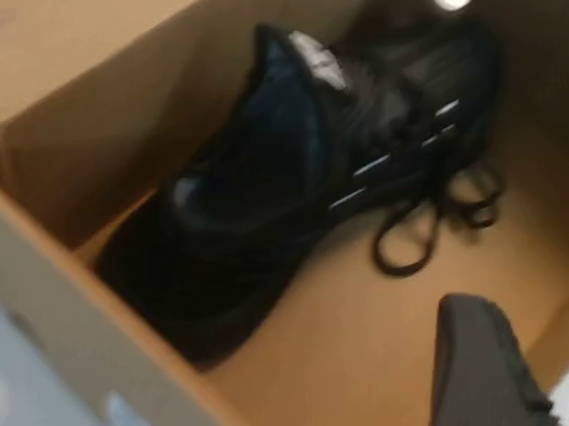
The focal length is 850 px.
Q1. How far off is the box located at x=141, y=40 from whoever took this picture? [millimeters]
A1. 361 millimeters

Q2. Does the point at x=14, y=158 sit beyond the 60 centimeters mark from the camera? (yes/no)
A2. No

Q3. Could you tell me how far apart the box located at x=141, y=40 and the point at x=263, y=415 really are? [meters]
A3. 0.184 meters

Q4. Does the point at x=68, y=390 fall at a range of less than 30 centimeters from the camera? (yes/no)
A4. No

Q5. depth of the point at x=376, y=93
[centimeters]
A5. 42.7 centimeters

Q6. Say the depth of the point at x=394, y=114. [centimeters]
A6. 43.1 centimeters

